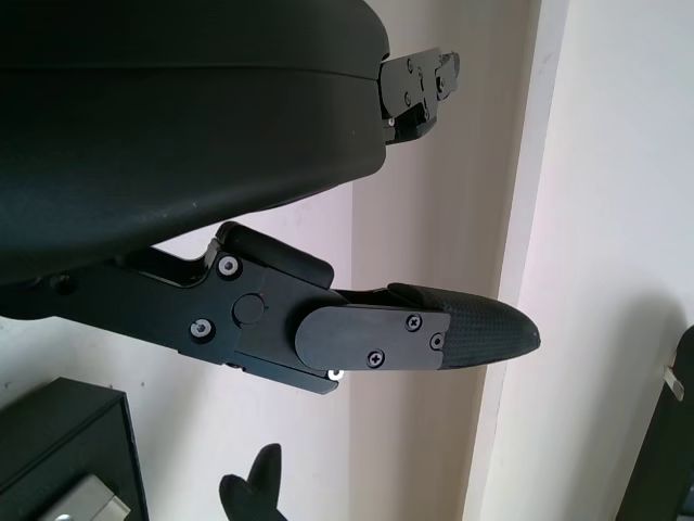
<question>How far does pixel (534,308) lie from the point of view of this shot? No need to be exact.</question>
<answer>42 cm</answer>
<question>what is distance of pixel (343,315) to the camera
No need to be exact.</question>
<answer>9 cm</answer>
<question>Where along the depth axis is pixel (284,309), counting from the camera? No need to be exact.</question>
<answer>9 cm</answer>
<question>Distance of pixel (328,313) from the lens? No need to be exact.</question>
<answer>9 cm</answer>
